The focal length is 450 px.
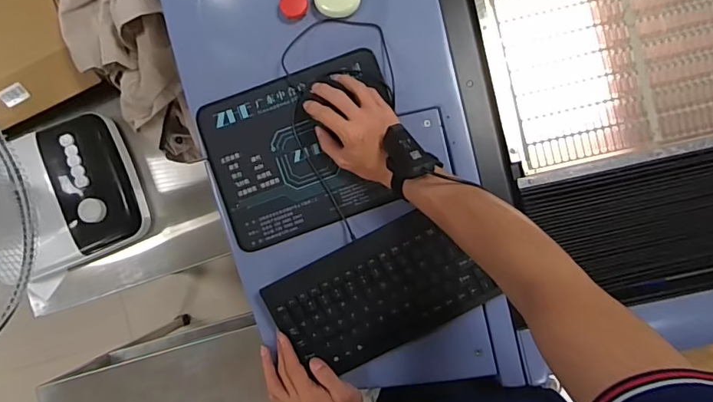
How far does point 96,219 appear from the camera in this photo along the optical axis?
0.811m

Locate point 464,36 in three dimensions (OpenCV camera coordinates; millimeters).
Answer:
(145, -220, 608)

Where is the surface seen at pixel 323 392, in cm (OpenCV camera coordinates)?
(-4.2, 23.9, 55.5)

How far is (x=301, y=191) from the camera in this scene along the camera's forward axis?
1.981 feet

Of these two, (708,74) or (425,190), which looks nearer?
(425,190)

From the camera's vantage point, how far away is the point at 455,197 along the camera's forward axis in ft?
1.494

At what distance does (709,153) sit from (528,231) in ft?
1.262

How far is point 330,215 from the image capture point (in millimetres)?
598

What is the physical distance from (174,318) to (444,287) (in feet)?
4.038

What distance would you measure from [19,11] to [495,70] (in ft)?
3.654

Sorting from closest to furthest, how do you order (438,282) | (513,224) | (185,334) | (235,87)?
(513,224), (438,282), (235,87), (185,334)

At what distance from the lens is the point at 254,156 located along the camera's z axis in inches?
23.86

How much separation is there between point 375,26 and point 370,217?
0.259 meters

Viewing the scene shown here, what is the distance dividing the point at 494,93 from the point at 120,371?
855mm

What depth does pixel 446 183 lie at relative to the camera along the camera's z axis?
0.479m

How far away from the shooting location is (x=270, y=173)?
23.88 inches

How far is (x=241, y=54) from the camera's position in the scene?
0.638 metres

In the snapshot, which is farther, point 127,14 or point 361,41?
point 127,14

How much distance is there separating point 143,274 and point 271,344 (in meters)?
0.452

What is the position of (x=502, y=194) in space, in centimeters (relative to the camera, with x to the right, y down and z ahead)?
(19.2, -0.8, 59.3)

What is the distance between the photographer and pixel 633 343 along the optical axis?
304mm

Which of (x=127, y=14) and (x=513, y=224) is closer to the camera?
(x=513, y=224)

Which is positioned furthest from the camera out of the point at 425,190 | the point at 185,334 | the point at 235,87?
the point at 185,334
